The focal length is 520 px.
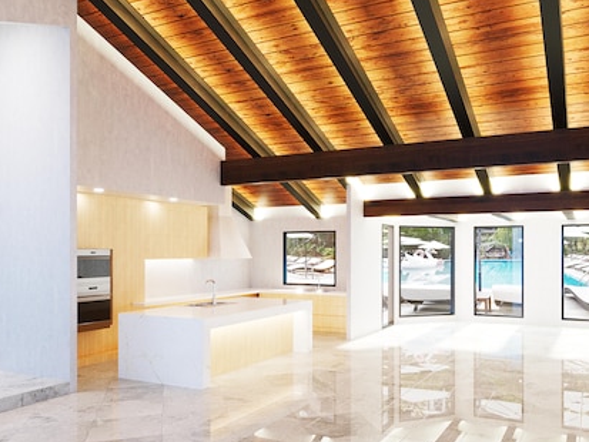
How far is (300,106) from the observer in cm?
668

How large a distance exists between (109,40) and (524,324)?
936cm

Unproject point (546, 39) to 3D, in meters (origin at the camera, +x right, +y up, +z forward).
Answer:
(2.29, 1.65, 4.60)

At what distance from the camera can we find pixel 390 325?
1061 centimetres

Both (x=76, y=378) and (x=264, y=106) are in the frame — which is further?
(x=264, y=106)

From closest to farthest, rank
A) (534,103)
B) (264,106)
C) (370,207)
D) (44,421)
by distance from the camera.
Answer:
(44,421), (534,103), (264,106), (370,207)

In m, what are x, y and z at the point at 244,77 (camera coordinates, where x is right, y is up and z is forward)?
(-0.58, 1.72, 6.53)

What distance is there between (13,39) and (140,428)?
4.48 m

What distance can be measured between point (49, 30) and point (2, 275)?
2672mm

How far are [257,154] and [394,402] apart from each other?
4.31 meters

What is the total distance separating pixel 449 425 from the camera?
428cm

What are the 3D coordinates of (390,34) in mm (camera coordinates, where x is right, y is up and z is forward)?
(972, 1864, 5286)

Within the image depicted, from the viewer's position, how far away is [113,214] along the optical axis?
738cm

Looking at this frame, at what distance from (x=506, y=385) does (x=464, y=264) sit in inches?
245

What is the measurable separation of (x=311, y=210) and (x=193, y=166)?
3077mm

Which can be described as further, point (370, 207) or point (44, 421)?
point (370, 207)

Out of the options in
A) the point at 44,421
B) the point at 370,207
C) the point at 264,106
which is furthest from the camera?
the point at 370,207

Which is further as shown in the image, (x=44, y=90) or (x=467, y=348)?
(x=467, y=348)

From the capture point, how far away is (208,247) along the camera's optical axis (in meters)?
8.89

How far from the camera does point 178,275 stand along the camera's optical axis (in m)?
9.01

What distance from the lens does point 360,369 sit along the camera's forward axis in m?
6.49

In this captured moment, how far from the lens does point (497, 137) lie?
19.2 ft

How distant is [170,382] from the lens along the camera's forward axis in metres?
5.98
